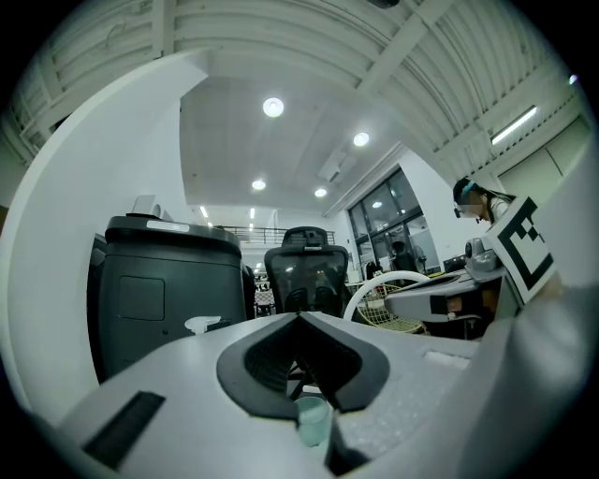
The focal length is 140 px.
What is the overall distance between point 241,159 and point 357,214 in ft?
17.40

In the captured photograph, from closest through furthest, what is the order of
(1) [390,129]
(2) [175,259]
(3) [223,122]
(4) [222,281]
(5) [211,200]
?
(2) [175,259] < (4) [222,281] < (1) [390,129] < (3) [223,122] < (5) [211,200]

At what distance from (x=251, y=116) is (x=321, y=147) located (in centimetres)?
234.2

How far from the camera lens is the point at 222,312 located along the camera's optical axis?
398 millimetres

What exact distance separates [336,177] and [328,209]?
1.95 metres

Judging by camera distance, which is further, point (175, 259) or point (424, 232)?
point (424, 232)

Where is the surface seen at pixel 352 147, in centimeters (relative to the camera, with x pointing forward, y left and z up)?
(409.9, -179.6, 318.8)

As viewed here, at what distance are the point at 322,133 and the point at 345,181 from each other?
233.8cm

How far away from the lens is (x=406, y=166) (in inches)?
143.63

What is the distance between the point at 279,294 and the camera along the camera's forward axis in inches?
29.79

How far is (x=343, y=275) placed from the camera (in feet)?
2.77

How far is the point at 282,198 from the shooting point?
6.07 metres

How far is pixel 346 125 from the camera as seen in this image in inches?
135.16

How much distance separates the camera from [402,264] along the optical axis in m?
1.27

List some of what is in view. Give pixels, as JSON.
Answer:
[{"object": "small translucent cup", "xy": [314, 422]}]

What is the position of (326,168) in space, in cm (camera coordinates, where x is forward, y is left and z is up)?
(487.9, -100.6, 271.2)

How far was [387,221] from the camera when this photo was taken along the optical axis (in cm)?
492.2

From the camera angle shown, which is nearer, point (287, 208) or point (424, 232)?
point (424, 232)
